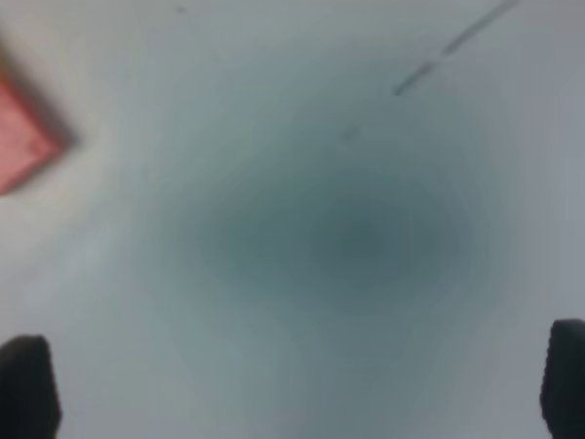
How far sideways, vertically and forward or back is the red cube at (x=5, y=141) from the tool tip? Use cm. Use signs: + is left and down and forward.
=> (11.8, -0.3, 14.8)
